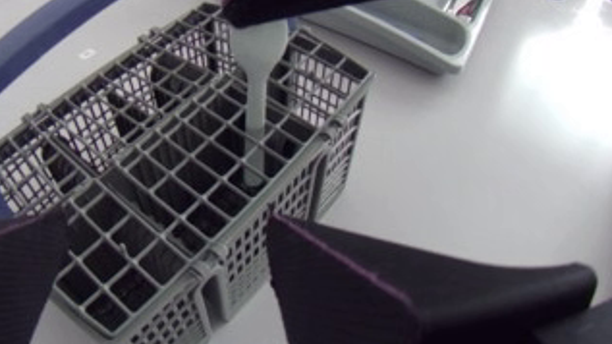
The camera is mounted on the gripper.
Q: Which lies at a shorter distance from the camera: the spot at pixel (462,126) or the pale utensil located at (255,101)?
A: pale utensil located at (255,101)
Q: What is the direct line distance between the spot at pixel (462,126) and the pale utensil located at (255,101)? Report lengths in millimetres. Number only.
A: 273
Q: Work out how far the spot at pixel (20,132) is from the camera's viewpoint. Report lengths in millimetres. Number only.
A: 219
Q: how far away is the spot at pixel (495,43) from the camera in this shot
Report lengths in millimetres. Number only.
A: 511
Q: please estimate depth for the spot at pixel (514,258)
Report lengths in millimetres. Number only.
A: 332
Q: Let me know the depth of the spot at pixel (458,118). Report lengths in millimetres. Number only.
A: 423
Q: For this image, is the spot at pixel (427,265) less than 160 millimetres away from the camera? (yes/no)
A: Yes.
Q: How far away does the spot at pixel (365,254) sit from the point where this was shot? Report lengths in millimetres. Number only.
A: 74
